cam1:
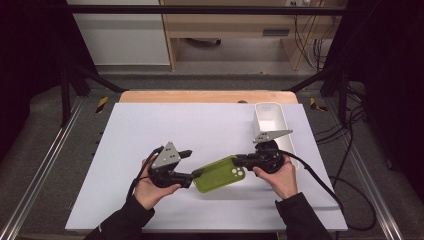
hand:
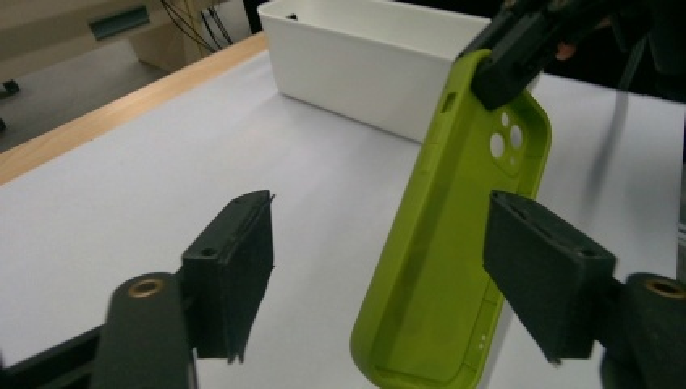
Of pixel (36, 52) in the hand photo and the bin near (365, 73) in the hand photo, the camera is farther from pixel (36, 52) in the hand photo.
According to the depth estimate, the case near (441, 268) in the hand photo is 6.5 inches from the camera.
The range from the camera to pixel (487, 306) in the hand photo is 7.1 inches.
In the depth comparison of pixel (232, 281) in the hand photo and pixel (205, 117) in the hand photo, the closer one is pixel (232, 281) in the hand photo.
